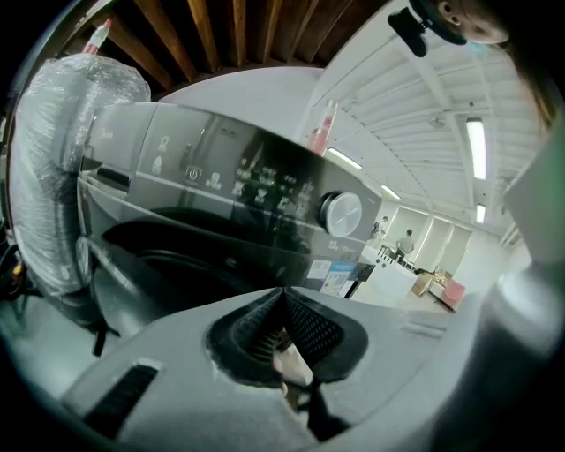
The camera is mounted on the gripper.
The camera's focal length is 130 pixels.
Prompt: How far away does the point at (284,207) sit from the point where this was shot? (in inches)
Response: 6.3

Prompt: Point to the control panel.
Response: (221,177)

Prompt: depth of the point at (277,119)
(in inches)
Response: 52.4

